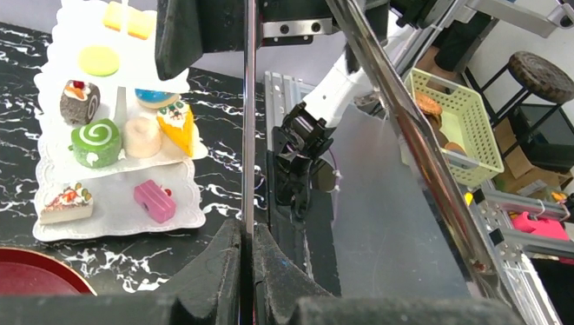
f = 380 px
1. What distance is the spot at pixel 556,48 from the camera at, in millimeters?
2396 millimeters
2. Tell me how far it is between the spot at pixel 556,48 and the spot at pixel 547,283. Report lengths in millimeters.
1987 millimeters
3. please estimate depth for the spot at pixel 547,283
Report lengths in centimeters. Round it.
94 centimeters
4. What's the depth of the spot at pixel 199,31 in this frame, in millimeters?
220 millimeters
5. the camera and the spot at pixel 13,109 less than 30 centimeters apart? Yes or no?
No
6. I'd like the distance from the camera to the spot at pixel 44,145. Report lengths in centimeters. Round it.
57 centimeters
